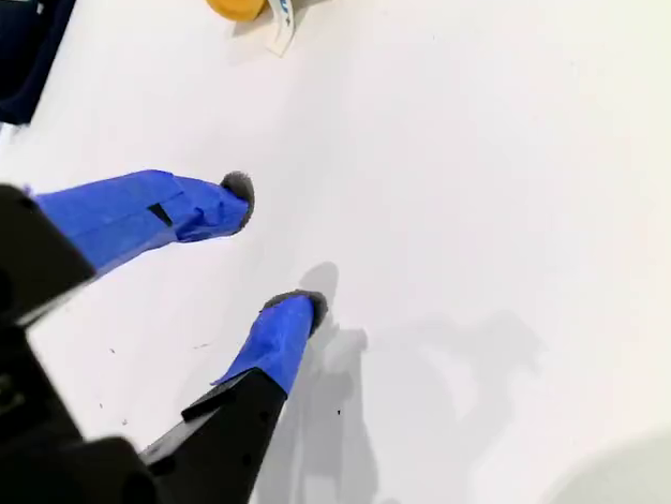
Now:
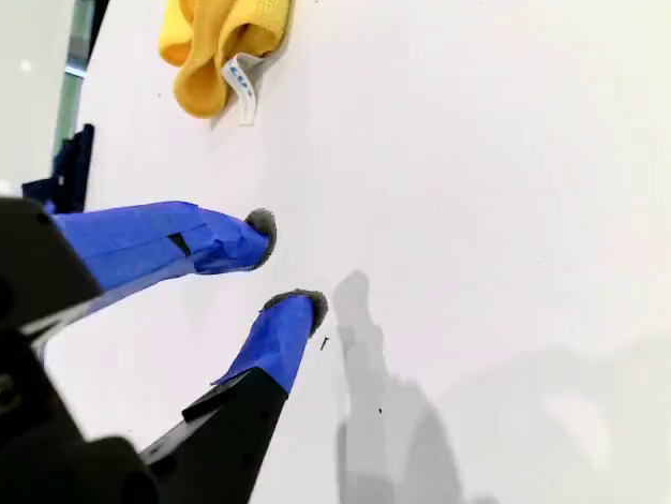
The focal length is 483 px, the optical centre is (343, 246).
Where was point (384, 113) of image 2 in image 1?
[433, 120]
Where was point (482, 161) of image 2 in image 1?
[521, 223]
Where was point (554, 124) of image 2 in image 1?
[605, 224]
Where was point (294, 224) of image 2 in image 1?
[301, 188]
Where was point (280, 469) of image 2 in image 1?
hidden
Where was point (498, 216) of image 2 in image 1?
[519, 285]
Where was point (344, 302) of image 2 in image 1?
[334, 293]
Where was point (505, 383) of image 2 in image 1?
[473, 441]
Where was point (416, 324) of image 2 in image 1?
[402, 348]
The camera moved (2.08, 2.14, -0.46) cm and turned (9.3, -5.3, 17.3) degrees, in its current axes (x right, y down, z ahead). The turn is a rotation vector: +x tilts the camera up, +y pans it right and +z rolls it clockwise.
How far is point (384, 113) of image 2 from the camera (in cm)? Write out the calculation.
In image 1: (433, 120)
Lens distortion: small
Without the rotation = (433, 120) rotated by (-9.3, 5.3, -17.3) degrees = (446, 171)
Shift in x = 446 - 384 = 62 px
Pixels from centre = 446 - 343 = 103 px
Depth = (focal length × move right - pixels from centre × move ahead) / shift = (483 × 2.08 - 103 × (-0.46)) / 62 = (1004.64 - (-47.38)) / 62 = 1052.02 / 62 = 17.0 cm
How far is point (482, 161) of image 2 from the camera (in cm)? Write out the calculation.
In image 1: (521, 223)
Lens distortion: small
Without the rotation = (521, 223) rotated by (-9.3, 5.3, -17.3) degrees = (569, 240)
Shift in x = 569 - 482 = 87 px
Pixels from centre = 569 - 343 = 226 px
Depth = (focal length × move right - pixels from centre × move ahead) / shift = (483 × 2.08 - 226 × (-0.46)) / 87 = (1004.64 - (-103.96)) / 87 = 1108.6 / 87 = 12.7 cm
